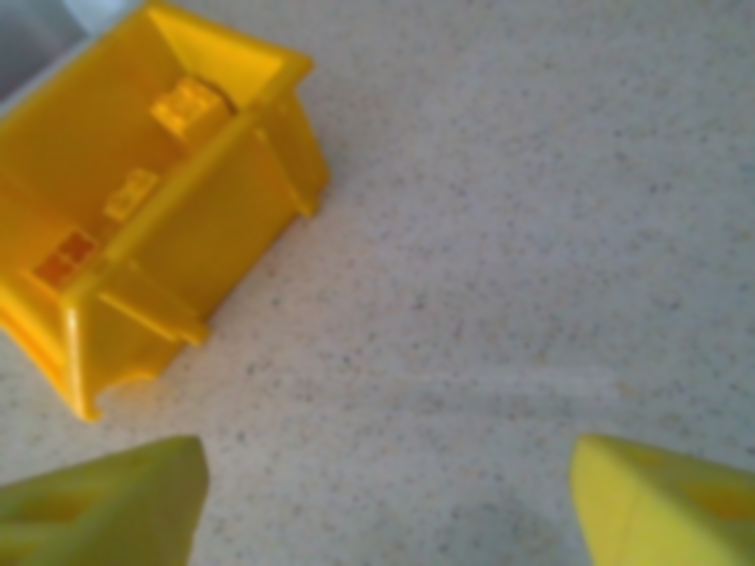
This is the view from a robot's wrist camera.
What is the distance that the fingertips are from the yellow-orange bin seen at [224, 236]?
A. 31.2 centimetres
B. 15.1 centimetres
B.
